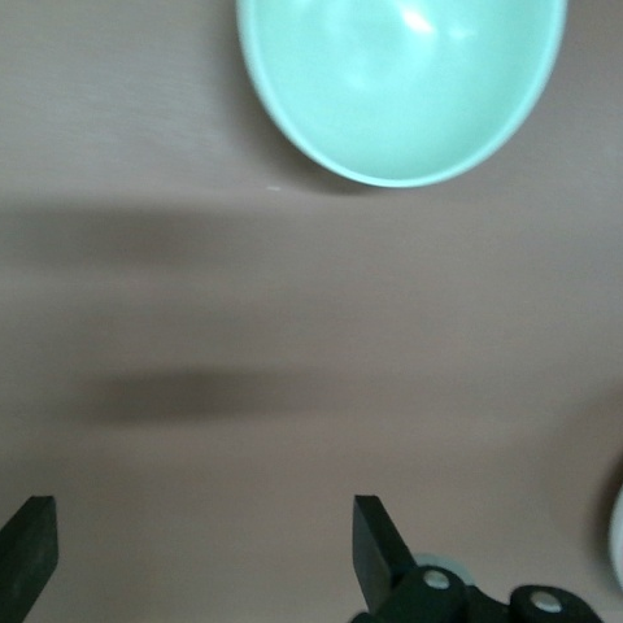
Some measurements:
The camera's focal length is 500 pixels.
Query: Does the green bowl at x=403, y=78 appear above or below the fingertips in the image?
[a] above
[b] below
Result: a
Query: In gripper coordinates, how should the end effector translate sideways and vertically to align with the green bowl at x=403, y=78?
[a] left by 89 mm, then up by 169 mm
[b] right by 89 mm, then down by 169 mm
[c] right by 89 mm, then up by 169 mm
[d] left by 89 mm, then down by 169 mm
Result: c
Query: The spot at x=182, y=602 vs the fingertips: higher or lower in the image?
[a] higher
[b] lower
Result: b
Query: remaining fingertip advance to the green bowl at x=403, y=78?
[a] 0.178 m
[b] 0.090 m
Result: b
